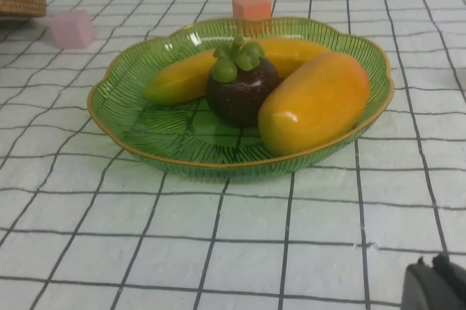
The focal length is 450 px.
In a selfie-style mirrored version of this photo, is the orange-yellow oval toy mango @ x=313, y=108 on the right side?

No.

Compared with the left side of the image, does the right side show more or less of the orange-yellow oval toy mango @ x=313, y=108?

More.

